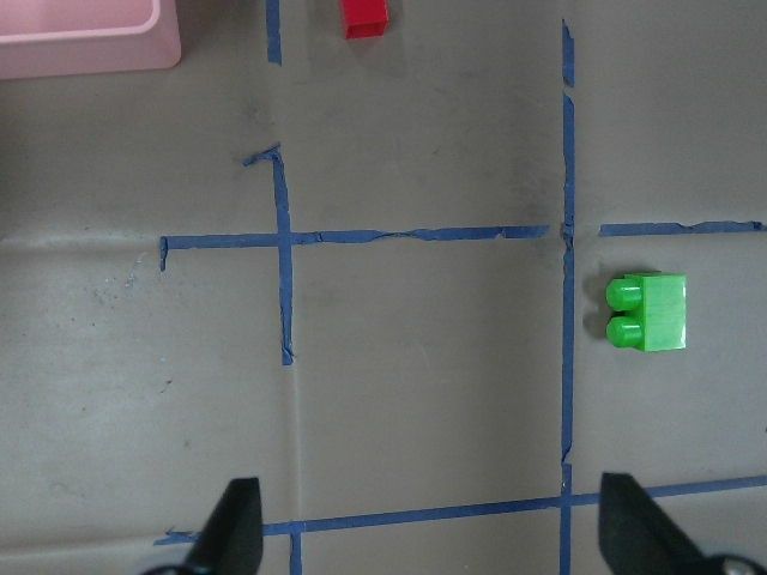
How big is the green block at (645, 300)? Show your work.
Physical size ≈ 6.4 cm
Edge pixels: (645, 273), (645, 351)
Size in the image = 351 - 273 = 78 px
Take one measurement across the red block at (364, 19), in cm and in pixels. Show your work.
Physical size ≈ 3.3 cm
Edge pixels: (343, 19), (388, 19)
Size in the image = 388 - 343 = 45 px
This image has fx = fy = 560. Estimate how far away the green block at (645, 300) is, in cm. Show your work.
Distance = focal length · physical size / size in the image = 560 · 6.4 / 78 = 45.9 cm
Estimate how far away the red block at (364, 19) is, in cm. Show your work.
Distance = focal length · physical size / size in the image = 560 · 3.3 / 45 = 41.1 cm
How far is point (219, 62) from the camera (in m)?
0.421
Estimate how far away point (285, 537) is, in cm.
46.5
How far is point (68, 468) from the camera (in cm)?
43.7
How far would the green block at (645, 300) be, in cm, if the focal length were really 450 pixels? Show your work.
Distance = focal length · physical size / size in the image = 450 · 6.4 / 78 = 36.9 cm
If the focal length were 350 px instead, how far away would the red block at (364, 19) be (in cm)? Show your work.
Distance = focal length · physical size / size in the image = 350 · 3.3 / 45 = 25.7 cm
